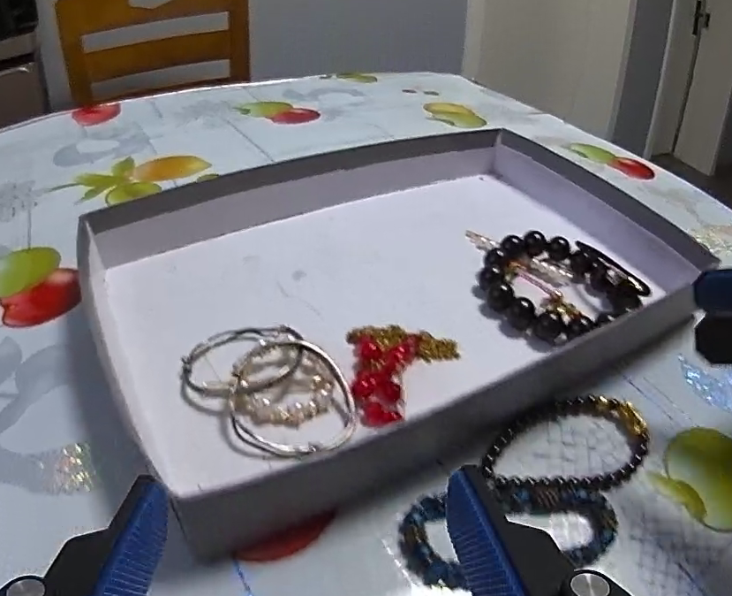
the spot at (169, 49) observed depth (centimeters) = 102.5
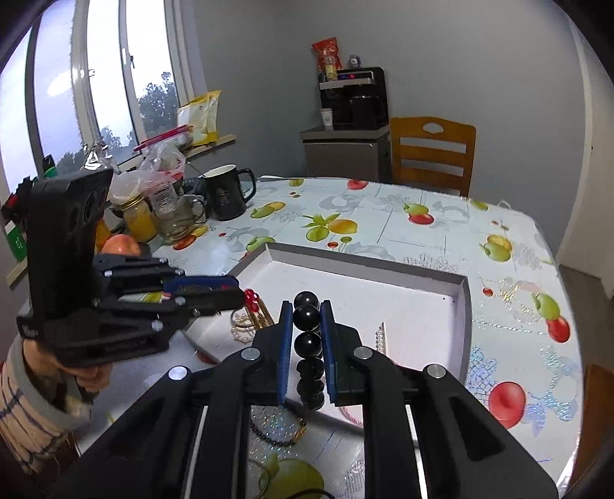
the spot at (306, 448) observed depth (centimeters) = 15.1
